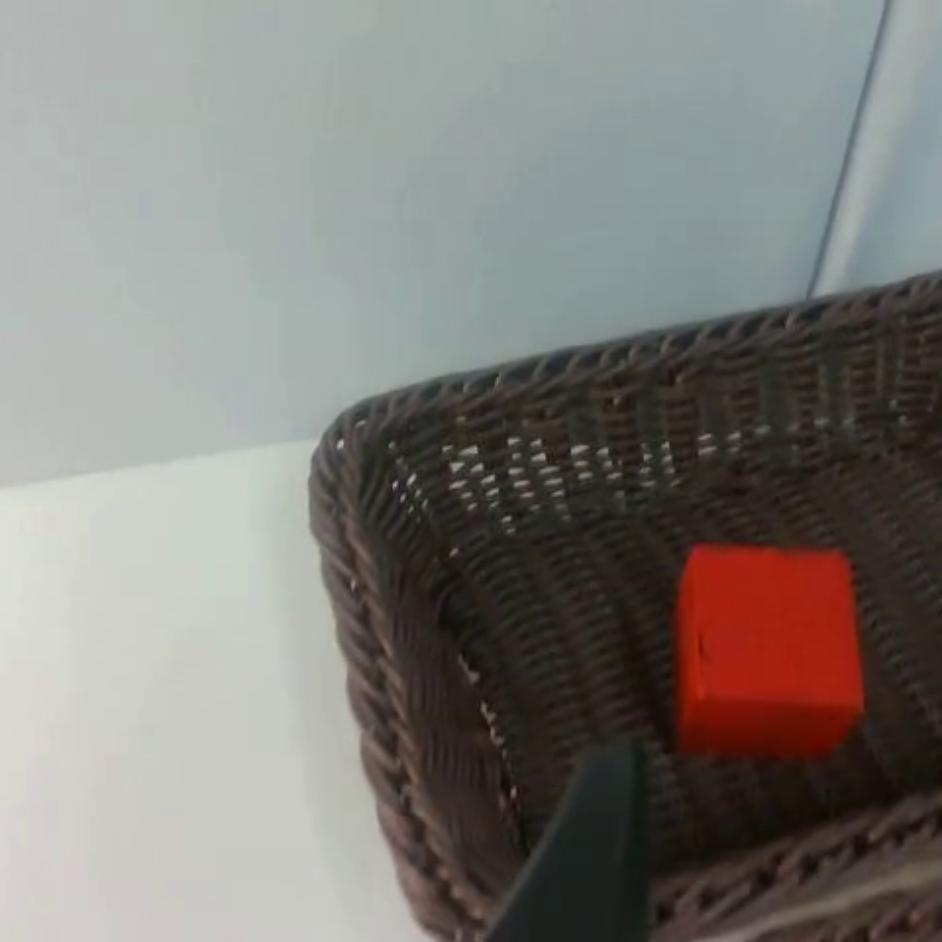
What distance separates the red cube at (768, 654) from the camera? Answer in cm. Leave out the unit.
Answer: 34.6
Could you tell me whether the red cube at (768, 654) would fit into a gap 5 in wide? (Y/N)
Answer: Y
